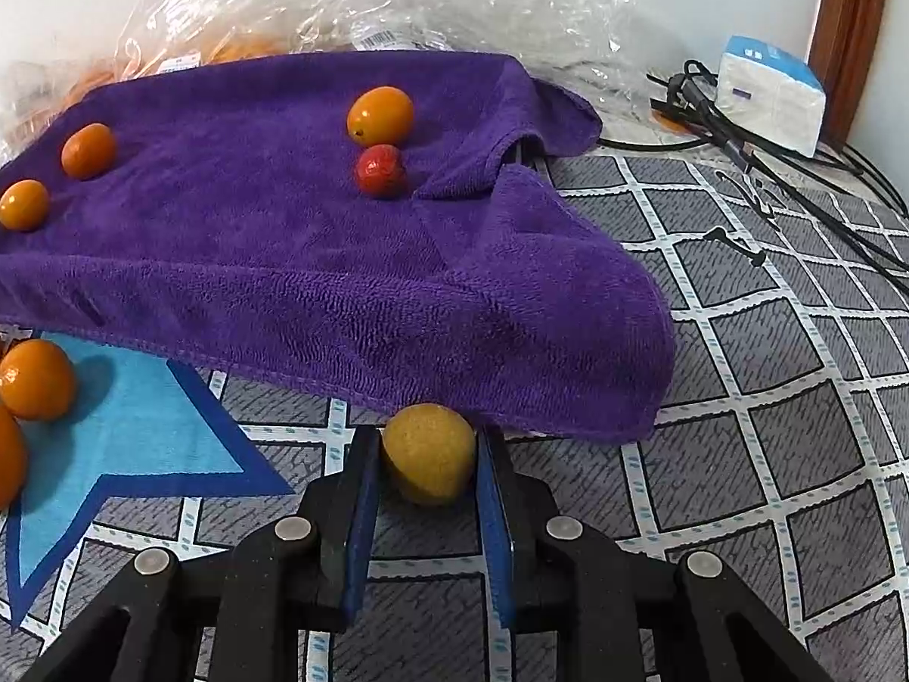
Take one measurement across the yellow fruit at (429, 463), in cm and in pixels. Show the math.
True span: about 2.5 cm
Endpoints: (429, 403), (429, 506)
Span in the image = 506 - 403 = 103 px
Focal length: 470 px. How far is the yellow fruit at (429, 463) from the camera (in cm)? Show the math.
Depth = focal length * true span / span in the image = 470 * 2.5 / 103 = 11.4 cm
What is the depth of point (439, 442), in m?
0.106
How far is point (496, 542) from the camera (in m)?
0.079
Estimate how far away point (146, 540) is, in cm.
10.7
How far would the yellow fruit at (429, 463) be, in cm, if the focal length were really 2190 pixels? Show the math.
Depth = focal length * true span / span in the image = 2190 * 2.5 / 103 = 53.2 cm
